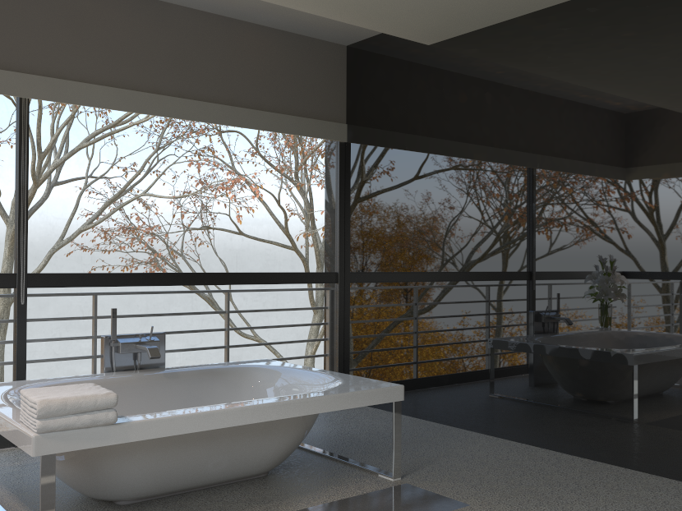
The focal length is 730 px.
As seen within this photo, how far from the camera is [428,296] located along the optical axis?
542 cm

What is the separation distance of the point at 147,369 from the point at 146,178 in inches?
111

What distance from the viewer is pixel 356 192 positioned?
605 cm

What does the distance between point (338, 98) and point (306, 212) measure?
16.4 meters

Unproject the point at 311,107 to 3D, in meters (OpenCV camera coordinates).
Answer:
(-0.24, -1.21, 5.93)

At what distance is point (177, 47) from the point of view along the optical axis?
515 cm

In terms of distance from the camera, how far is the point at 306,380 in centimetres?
433

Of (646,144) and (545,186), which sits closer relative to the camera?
(646,144)

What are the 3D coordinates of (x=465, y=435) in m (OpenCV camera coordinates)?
(0.84, 1.22, 4.96)

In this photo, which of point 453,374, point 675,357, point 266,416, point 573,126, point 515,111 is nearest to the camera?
point 266,416

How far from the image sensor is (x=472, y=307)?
510 cm

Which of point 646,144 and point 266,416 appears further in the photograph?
point 646,144

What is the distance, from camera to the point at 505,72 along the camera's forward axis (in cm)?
491

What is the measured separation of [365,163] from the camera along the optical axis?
5972mm

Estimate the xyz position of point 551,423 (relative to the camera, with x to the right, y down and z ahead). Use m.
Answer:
(1.31, 1.05, 4.61)

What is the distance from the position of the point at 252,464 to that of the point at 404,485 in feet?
2.63

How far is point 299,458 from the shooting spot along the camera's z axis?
4325mm

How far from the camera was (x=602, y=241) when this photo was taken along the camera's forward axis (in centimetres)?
436

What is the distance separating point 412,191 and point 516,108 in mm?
1053

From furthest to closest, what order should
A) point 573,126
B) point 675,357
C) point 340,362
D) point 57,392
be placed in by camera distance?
point 340,362 > point 573,126 > point 675,357 > point 57,392

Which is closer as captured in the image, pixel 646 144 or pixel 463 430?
pixel 646 144

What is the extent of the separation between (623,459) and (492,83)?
2.52 metres

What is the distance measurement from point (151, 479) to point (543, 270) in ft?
8.84
